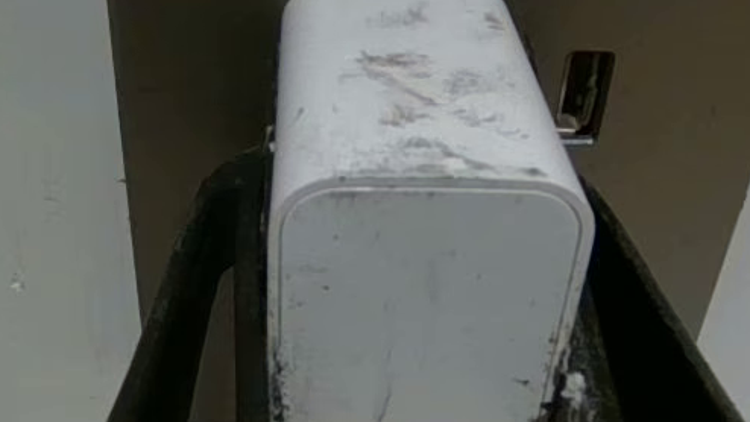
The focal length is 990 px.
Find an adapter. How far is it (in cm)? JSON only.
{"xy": [427, 272], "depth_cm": 9.0}
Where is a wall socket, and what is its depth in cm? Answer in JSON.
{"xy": [658, 15], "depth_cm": 12.0}
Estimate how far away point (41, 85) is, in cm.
13.5
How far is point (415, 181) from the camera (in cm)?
8.6
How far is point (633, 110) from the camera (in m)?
0.13
